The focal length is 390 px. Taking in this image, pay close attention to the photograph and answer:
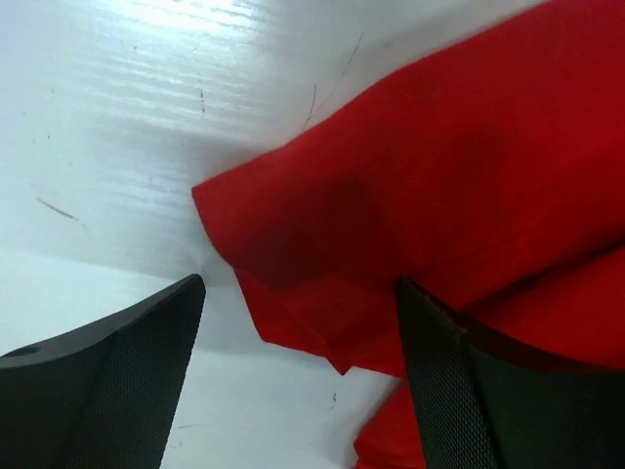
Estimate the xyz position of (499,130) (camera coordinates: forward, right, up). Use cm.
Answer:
(12.0, 5.9, 3.4)

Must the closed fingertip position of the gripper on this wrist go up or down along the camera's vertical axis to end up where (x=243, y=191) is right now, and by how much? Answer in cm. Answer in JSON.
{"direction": "up", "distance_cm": 3.2}

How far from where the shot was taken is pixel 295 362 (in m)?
0.178

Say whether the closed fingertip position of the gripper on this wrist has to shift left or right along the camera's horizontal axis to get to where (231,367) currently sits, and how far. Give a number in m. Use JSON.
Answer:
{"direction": "left", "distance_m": 0.032}

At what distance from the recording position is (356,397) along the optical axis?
19.0cm

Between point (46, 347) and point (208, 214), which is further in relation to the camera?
point (208, 214)

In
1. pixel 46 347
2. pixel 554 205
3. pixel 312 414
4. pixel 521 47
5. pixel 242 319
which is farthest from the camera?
pixel 312 414

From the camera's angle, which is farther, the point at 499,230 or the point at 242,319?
the point at 242,319

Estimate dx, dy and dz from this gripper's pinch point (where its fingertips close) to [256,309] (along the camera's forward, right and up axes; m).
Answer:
(0.010, -0.017, -0.013)

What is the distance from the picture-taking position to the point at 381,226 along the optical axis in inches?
5.33

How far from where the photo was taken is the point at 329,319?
0.504 ft

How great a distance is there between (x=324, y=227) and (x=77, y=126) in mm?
88

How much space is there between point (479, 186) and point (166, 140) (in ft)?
0.345

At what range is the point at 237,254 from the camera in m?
0.142

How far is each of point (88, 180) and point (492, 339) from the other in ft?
0.444

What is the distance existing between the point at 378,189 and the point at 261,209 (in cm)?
4.0

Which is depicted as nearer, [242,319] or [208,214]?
[208,214]

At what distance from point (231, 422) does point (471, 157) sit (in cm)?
17.1

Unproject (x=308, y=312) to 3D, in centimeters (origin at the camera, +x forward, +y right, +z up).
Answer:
(15.3, -0.2, -2.9)

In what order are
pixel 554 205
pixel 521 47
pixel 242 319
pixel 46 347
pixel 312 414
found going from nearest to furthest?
pixel 46 347
pixel 521 47
pixel 554 205
pixel 242 319
pixel 312 414

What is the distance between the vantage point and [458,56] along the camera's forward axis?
0.370ft

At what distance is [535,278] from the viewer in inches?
5.93

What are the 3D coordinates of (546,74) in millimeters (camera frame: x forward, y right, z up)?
(114, 70, 49)

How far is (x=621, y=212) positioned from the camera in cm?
13.3

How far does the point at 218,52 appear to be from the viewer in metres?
0.114

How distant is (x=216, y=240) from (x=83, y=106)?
0.060 m

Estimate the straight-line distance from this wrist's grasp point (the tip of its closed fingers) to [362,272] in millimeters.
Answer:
26
